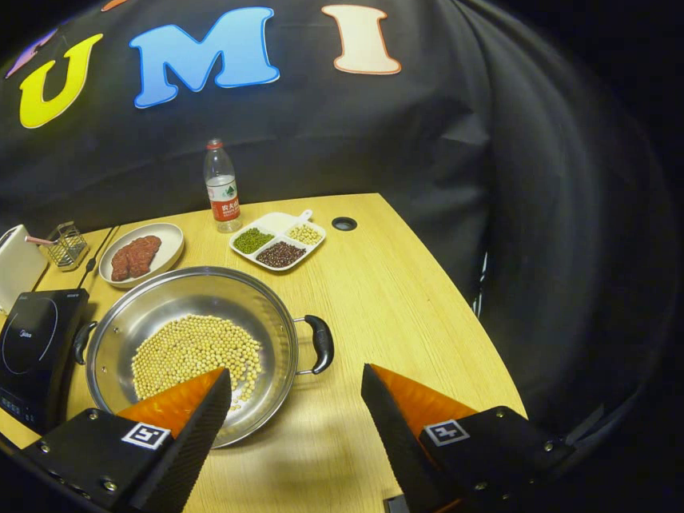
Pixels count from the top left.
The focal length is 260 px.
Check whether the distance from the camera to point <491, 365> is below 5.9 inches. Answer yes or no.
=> no
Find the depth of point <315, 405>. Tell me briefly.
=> 9.4 inches, roughly.
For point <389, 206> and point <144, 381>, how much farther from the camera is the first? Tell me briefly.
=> Approximately 16.5 inches.
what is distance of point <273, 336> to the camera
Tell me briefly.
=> Approximately 11.0 inches.
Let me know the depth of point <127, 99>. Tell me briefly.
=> I'd say 12.7 inches.
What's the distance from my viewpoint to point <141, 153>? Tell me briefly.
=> It's roughly 17.1 inches from the lens.
